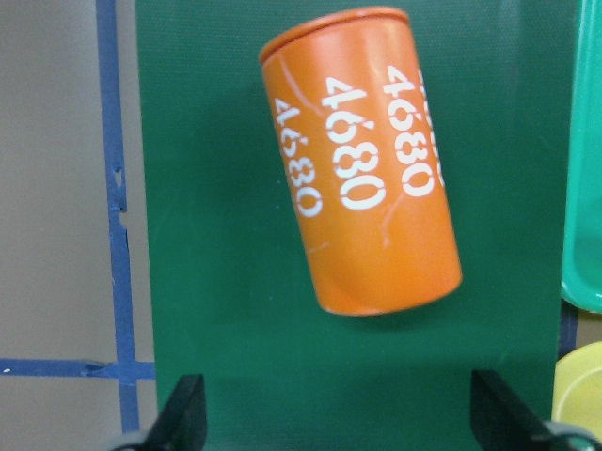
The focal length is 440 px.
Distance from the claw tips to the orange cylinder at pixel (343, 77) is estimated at 4.2 in.
